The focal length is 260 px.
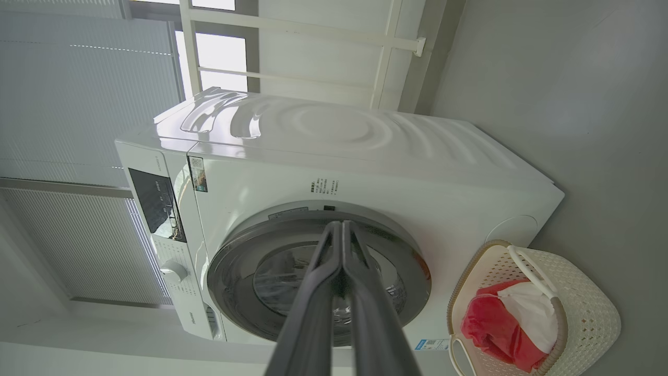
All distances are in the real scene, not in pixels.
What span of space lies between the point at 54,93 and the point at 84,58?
0.295m

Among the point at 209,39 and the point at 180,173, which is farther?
the point at 209,39

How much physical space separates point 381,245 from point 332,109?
0.387 m

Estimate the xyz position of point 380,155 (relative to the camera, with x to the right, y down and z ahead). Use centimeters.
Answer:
(9.4, -5.5, 47.6)

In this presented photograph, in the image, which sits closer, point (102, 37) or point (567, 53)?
point (567, 53)

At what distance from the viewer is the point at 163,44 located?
1237 mm

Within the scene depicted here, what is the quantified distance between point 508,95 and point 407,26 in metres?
0.595

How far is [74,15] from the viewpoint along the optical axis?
112.3 centimetres

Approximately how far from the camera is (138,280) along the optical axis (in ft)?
6.634

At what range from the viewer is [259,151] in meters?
0.439

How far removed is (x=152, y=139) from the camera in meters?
0.429

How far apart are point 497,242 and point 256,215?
1.451 ft

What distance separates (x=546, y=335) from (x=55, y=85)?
83.23 inches

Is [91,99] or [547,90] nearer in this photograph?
[547,90]

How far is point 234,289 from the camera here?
1.735 ft

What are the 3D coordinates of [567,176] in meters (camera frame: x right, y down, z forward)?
(0.445, -0.015, 0.462)

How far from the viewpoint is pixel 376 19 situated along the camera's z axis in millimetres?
1036

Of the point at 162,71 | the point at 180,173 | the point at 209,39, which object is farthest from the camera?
the point at 162,71

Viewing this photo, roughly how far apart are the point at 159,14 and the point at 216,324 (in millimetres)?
1368

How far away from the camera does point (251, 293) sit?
1.823 ft

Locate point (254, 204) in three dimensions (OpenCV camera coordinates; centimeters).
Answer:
(-13.4, 3.5, 45.4)

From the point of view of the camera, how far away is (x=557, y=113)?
0.499 m

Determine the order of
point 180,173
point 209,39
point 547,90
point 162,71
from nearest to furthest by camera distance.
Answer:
point 180,173, point 547,90, point 209,39, point 162,71
